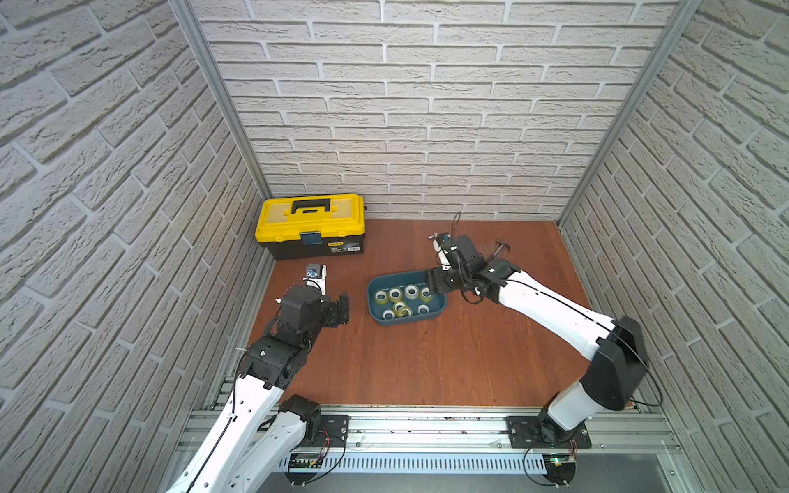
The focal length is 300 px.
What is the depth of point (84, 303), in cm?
50.7
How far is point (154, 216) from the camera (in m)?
0.64
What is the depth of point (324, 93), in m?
0.88
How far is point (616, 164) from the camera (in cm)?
95.8
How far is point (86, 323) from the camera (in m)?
0.51
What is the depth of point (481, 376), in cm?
85.0
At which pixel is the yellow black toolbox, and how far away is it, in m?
(292, 226), 0.988 m
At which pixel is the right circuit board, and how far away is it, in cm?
(559, 466), 72.2 cm
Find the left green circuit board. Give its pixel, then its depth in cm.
(295, 460), 73.8 cm
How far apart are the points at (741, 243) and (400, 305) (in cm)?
80.7
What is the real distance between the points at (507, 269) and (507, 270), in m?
0.003
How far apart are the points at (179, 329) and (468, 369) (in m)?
0.76
